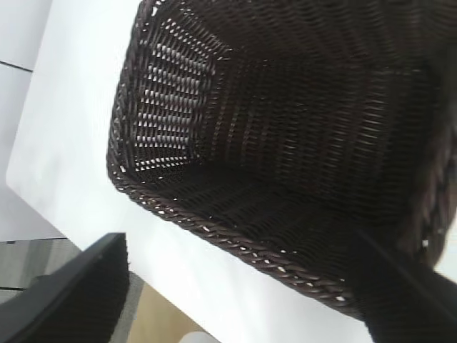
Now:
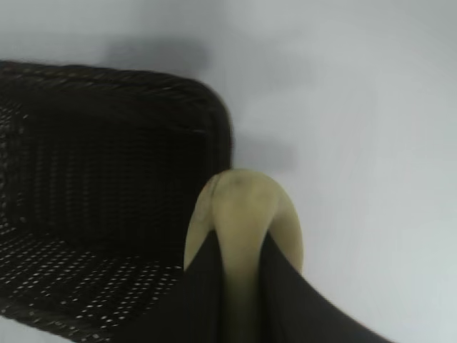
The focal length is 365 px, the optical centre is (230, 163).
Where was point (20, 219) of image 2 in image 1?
[196, 155]
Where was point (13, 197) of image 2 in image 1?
[195, 133]
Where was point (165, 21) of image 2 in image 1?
out of view
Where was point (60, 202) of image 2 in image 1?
[237, 143]
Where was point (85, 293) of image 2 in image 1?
[259, 223]
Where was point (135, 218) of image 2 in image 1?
[312, 169]
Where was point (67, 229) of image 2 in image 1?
[239, 170]
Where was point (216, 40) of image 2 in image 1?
out of view
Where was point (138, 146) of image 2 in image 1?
[331, 94]
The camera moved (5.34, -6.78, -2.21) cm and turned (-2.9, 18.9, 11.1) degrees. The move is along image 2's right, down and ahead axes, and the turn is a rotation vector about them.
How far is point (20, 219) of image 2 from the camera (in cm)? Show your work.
Same point in image 1: (196, 155)
Lens distortion: small
With the camera's turn undone = (196, 155) rotated by (2.9, -18.9, -11.1) degrees = (63, 155)
Parallax in y = 155 - 219 = -64 px
Pixels from centre = 155 - 163 = -8 px
Depth = (focal length × move down - pixels from centre × move ahead) / parallax = (365 × (-6.78) - (-8) × (-2.21)) / (-64) = (-2474.7 - 17.68) / (-64) = -2492.38 / (-64) = 38.9 cm
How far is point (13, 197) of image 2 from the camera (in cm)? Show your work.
Same point in image 1: (195, 133)
Lens distortion: small
With the camera's turn undone = (195, 133) rotated by (2.9, -18.9, -11.1) degrees = (57, 131)
Parallax in y = 131 - 197 = -66 px
Pixels from centre = 131 - 163 = -32 px
Depth = (focal length × move down - pixels from centre × move ahead) / parallax = (365 × (-6.78) - (-32) × (-2.21)) / (-66) = (-2474.7 - 70.72) / (-66) = -2545.42 / (-66) = 38.6 cm
